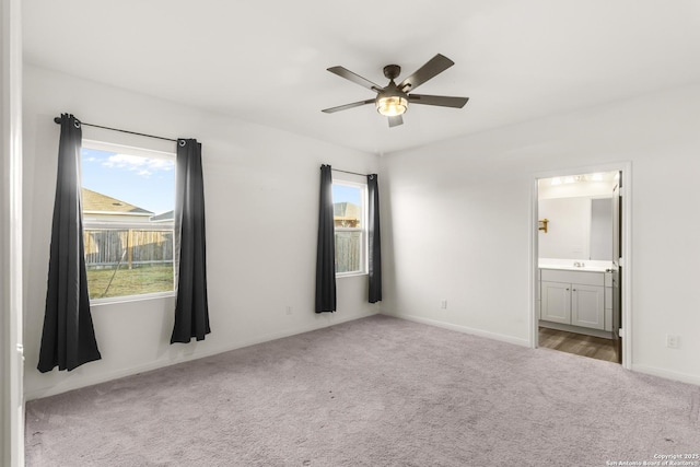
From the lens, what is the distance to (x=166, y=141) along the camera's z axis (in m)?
3.45

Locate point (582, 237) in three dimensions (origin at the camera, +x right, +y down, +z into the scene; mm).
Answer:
(3393, 64, 5188)

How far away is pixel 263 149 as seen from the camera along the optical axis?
13.9 feet

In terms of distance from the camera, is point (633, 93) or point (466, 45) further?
point (633, 93)

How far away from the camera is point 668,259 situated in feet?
10.5

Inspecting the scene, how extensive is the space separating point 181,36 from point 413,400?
3.11 metres

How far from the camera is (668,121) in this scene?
10.5ft

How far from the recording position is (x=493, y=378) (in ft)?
10.4

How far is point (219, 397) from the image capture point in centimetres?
282

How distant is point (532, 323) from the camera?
160 inches

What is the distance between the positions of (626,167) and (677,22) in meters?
1.55

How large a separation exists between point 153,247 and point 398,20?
9.67 feet

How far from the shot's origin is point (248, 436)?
2.30m

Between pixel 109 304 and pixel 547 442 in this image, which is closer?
pixel 547 442

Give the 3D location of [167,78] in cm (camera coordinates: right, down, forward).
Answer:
(-152, -130, 297)

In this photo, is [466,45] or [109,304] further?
[109,304]

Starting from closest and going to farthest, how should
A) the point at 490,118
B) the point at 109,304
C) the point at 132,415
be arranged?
the point at 132,415, the point at 109,304, the point at 490,118

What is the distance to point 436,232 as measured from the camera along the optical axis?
16.2ft

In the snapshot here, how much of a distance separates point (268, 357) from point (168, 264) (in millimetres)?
1388

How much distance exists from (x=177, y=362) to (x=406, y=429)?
7.83ft

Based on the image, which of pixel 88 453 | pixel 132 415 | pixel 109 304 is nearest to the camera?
pixel 88 453

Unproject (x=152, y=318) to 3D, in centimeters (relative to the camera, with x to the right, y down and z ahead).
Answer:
(-188, 81, 338)

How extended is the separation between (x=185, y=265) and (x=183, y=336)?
0.68m
